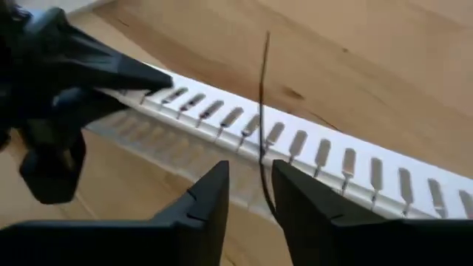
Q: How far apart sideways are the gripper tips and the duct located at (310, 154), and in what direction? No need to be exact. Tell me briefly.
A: 3 cm right to line up with the duct located at (310, 154).
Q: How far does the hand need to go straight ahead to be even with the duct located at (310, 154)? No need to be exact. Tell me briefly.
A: Estimated 3 cm.
